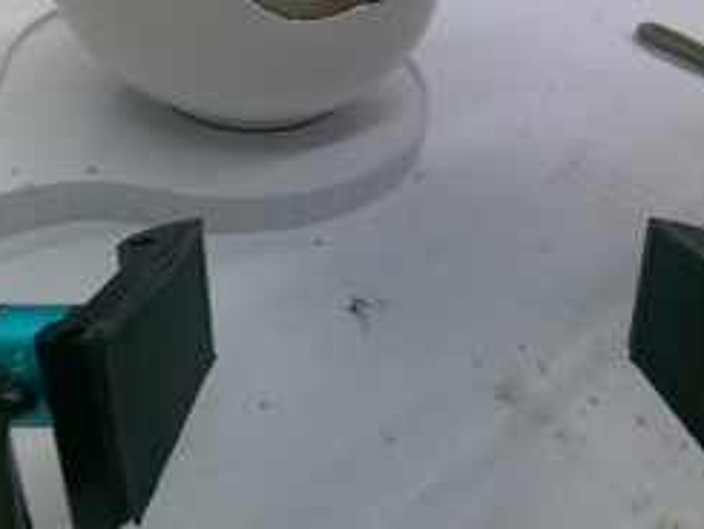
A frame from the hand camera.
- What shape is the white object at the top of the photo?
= It is rounded, curving inward toward its base like a bowl or an egg.
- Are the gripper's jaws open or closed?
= The jaws are open, with a wide gap between them.
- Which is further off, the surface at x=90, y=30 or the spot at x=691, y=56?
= spot at x=691, y=56
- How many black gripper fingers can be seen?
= Two fingers
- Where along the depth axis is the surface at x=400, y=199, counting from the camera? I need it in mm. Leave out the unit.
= 235
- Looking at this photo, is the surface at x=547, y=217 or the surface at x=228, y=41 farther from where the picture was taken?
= surface at x=547, y=217
